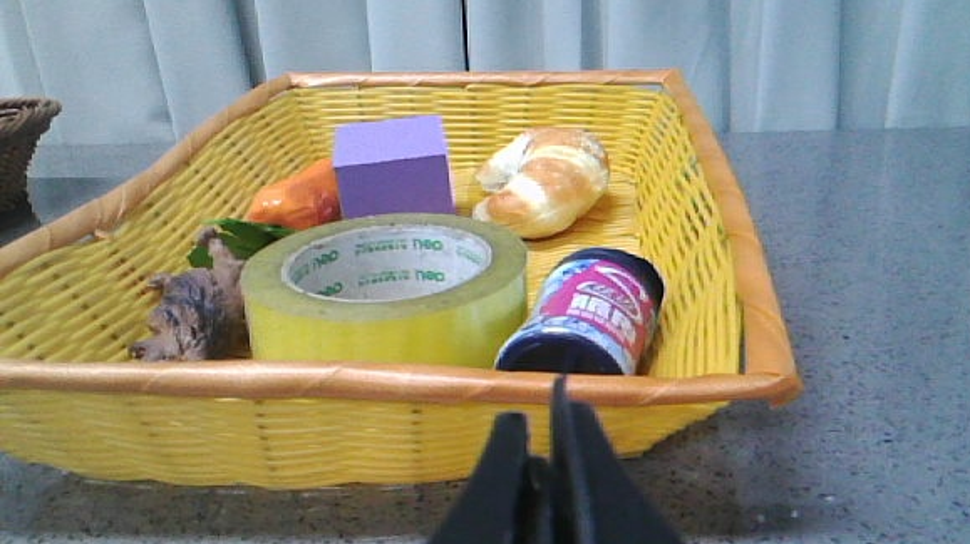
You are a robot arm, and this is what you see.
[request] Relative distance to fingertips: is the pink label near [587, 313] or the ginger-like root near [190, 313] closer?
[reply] pink label
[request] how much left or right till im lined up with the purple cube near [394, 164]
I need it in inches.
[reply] left: 3.1
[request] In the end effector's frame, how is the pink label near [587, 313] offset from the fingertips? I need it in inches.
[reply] right: 0.6 / down: 2.0 / forward: 6.3
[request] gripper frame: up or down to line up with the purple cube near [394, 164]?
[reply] down
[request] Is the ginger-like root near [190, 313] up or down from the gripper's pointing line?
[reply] down
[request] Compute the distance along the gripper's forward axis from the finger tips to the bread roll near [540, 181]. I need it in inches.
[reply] 13.5
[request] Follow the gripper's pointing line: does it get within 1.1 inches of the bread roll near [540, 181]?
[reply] no
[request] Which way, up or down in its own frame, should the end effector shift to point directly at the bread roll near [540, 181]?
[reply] down
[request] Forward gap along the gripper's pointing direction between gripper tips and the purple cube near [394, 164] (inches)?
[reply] 12.8
